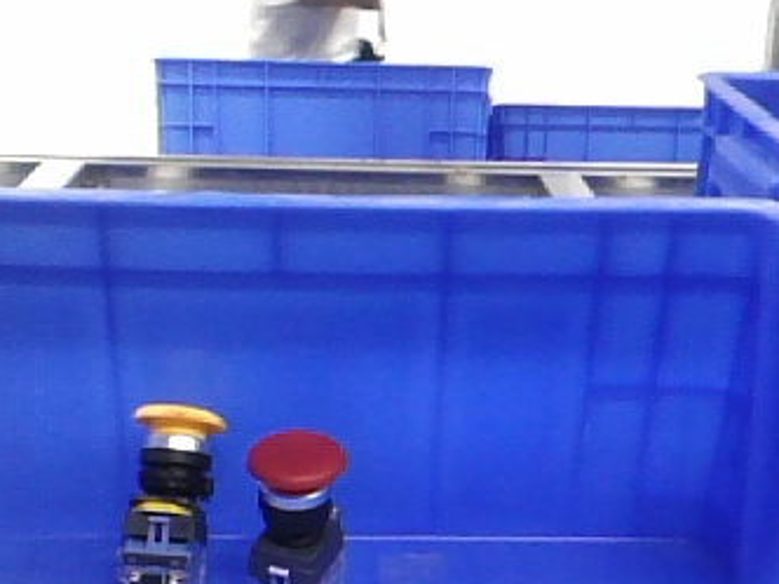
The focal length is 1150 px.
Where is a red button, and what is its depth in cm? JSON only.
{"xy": [294, 463], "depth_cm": 45.0}
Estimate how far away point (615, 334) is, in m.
0.492
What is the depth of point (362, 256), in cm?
47.2
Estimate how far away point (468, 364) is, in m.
0.496
